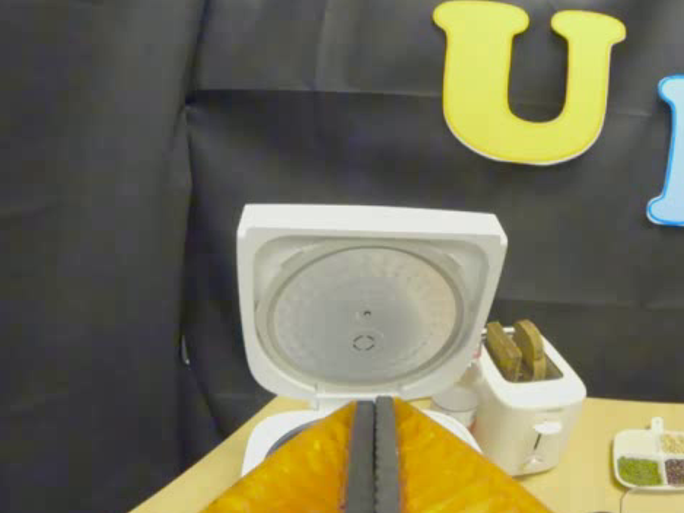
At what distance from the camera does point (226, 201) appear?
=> 38.2 inches
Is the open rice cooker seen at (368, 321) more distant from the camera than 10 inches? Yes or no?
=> yes
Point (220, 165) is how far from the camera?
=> 37.7 inches
